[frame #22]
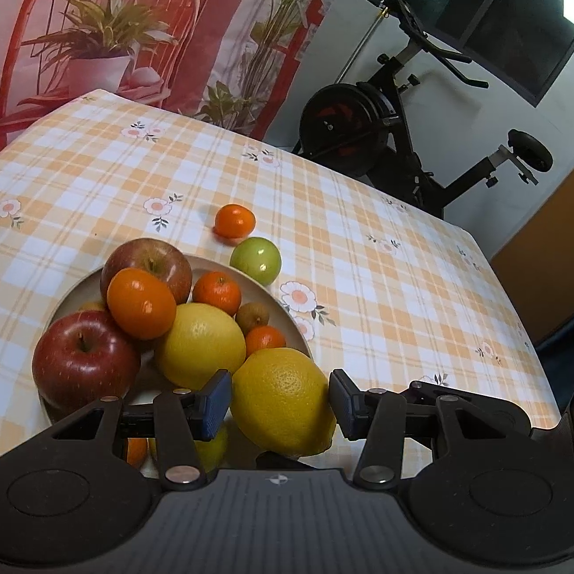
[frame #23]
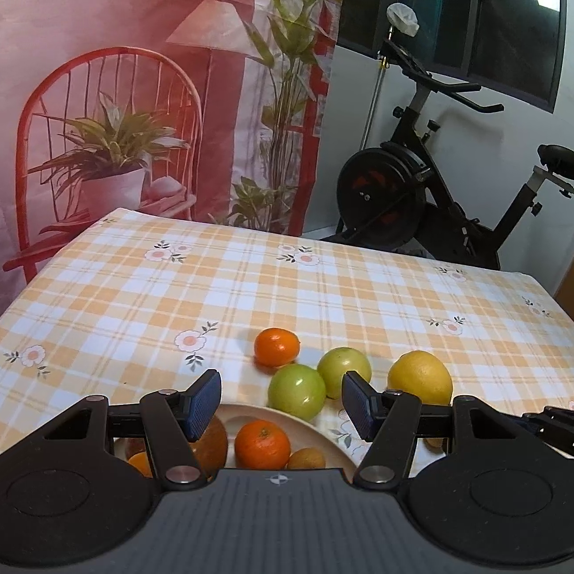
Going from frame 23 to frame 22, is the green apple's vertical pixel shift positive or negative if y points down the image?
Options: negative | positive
negative
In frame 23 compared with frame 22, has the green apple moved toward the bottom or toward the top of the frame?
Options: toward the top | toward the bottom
toward the bottom
